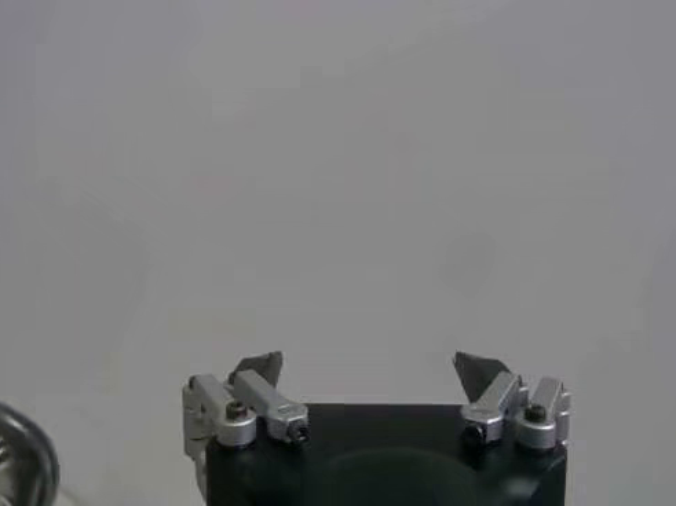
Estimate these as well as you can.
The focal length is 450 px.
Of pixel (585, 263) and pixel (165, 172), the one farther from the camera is pixel (165, 172).
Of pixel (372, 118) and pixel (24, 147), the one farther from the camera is pixel (24, 147).
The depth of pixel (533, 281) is 39.8 centimetres.
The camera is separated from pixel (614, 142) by 37.8 centimetres.
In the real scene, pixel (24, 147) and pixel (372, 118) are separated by 53.2 centimetres, point to point.
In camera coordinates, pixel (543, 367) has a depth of 39.5 centimetres.
